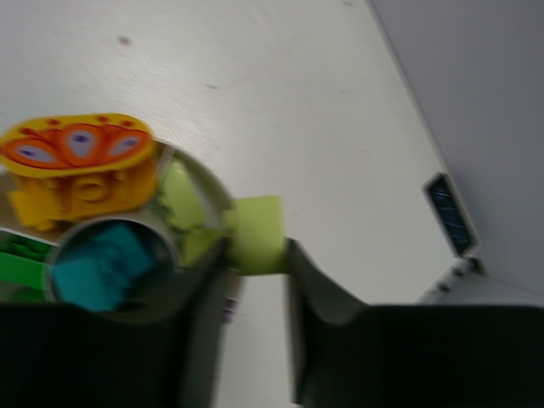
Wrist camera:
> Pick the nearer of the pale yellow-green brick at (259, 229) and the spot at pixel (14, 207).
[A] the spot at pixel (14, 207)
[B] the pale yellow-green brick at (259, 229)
[B]
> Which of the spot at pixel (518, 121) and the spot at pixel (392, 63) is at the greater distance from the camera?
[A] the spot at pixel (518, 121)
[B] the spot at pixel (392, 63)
[B]
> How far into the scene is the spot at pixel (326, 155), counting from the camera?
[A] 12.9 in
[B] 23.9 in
[A]
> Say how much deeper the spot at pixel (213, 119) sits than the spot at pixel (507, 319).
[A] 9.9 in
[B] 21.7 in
[A]
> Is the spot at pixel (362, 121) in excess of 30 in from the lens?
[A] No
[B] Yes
[A]
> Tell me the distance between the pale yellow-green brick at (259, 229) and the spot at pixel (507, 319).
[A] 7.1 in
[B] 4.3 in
[B]
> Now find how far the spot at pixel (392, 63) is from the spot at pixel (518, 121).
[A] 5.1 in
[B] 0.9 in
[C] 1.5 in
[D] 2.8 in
[A]
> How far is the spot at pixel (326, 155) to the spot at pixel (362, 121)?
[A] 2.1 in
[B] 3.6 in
[A]
